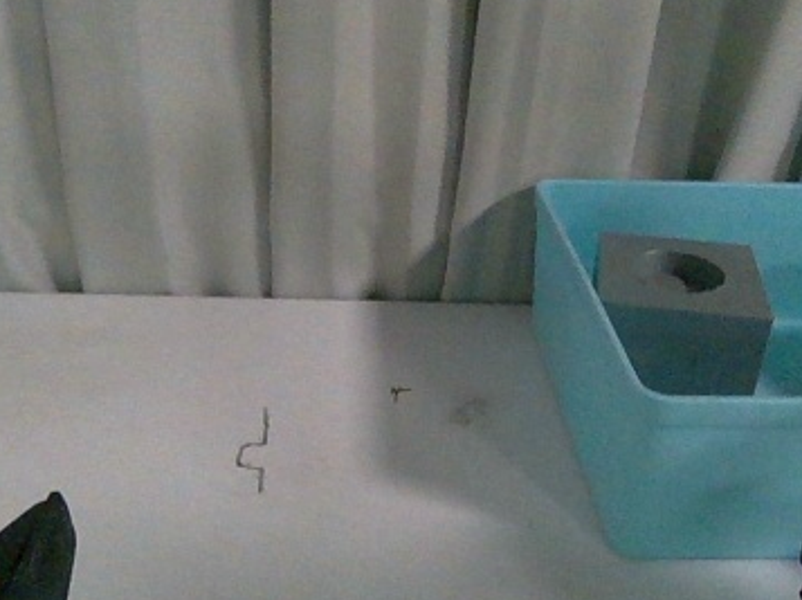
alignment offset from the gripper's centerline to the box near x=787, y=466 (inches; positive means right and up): [7.5, -7.2]
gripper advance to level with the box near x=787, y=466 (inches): 9.1
